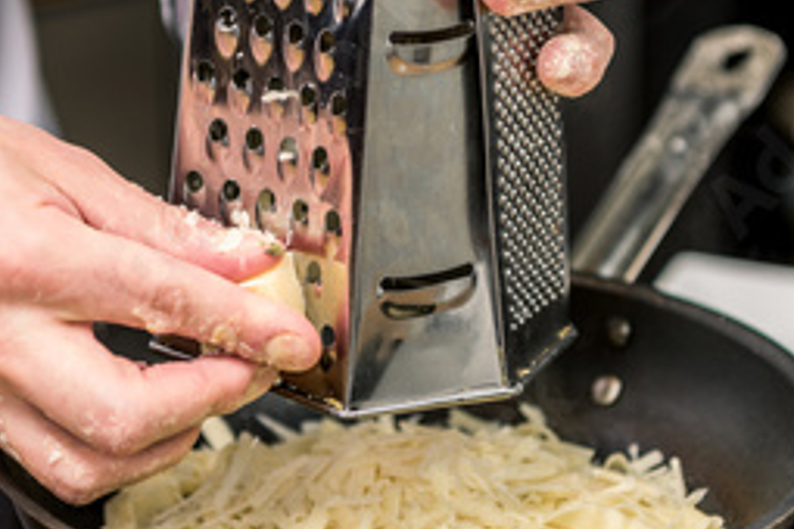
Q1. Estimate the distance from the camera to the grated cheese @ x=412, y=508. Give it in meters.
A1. 0.858 m

